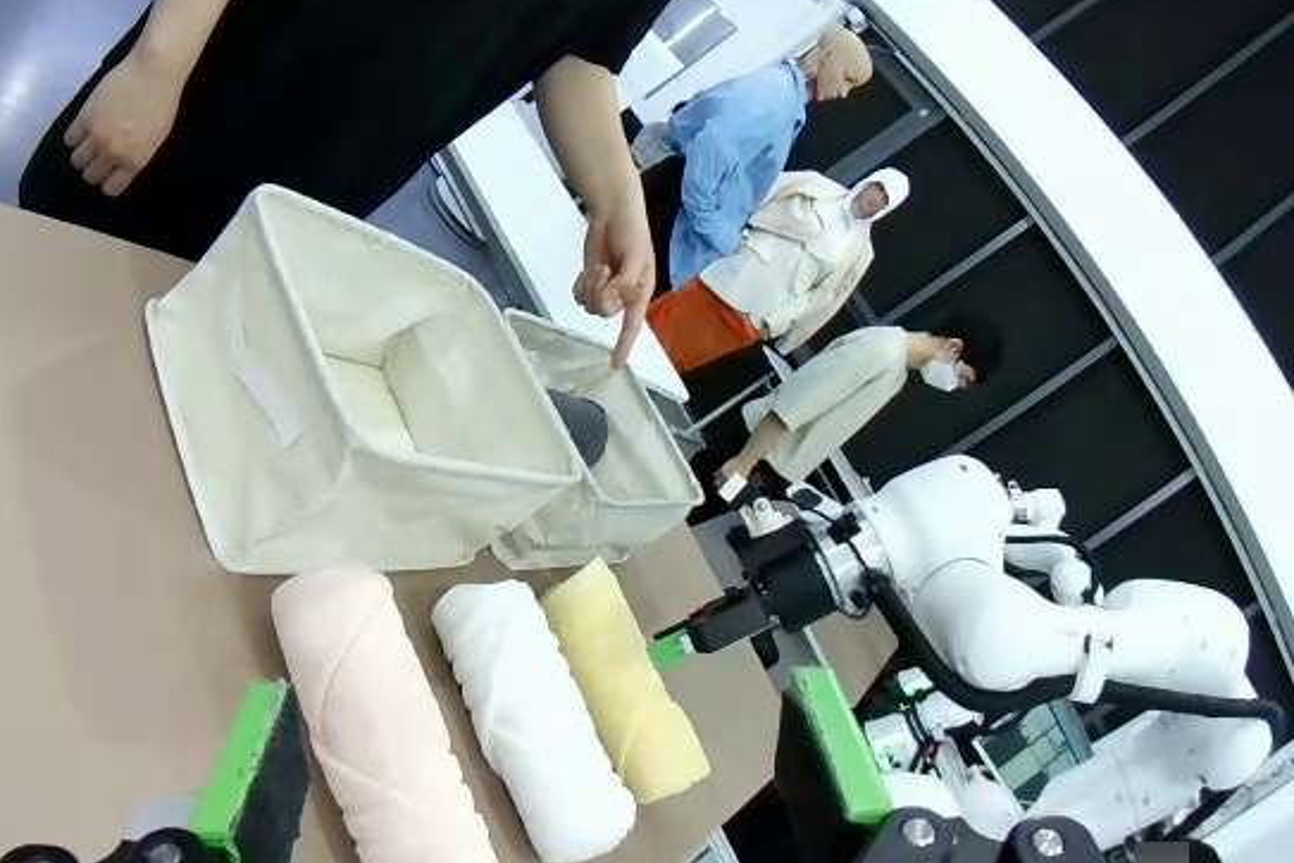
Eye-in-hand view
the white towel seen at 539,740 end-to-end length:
21.2 centimeters
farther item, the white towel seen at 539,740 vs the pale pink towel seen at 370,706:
The white towel
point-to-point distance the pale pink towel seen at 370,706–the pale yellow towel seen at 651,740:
31.8 centimeters
